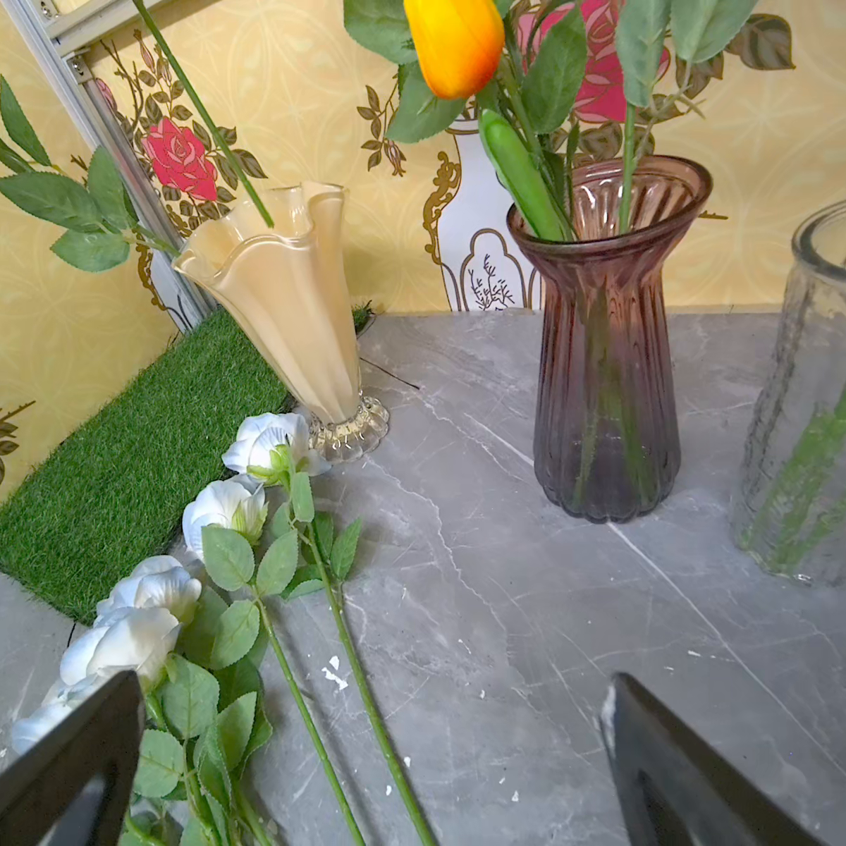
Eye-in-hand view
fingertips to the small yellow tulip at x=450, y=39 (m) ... 0.209
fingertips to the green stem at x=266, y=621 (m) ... 0.299
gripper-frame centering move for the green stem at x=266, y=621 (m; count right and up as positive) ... [-0.077, -0.204]
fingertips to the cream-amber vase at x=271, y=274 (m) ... 0.300
